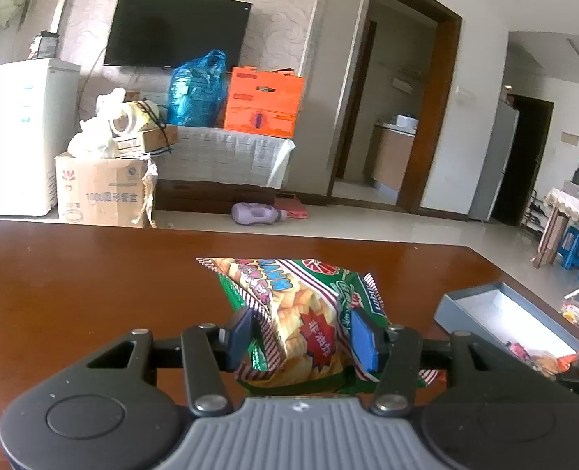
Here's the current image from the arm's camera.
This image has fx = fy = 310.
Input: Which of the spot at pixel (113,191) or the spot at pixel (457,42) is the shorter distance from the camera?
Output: The spot at pixel (113,191)
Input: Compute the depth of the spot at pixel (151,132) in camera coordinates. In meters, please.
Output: About 1.23 meters
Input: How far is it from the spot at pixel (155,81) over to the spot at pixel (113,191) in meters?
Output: About 0.98 meters
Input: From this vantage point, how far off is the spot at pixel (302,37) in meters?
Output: About 1.88 meters
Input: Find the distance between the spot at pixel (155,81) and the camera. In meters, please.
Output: About 1.72 meters
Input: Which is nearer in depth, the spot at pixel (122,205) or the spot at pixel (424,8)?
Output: The spot at pixel (122,205)
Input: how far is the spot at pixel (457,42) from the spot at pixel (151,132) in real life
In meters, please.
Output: About 2.80 meters
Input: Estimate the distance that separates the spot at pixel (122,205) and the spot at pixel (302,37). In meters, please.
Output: About 1.67 meters
